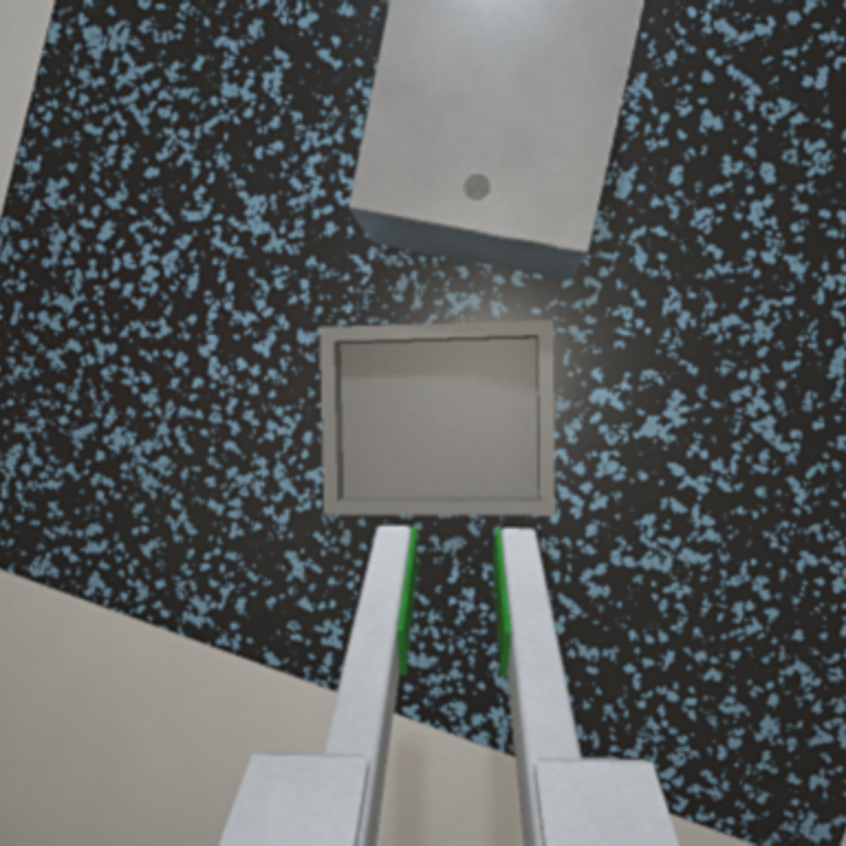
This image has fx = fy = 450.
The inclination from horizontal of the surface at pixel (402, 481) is 0°.
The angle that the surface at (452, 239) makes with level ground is 90°.
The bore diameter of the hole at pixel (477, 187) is 0.009 metres.
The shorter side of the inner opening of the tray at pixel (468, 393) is 0.062 metres.
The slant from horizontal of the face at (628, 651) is 0°.
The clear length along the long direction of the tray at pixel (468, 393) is 0.078 metres.
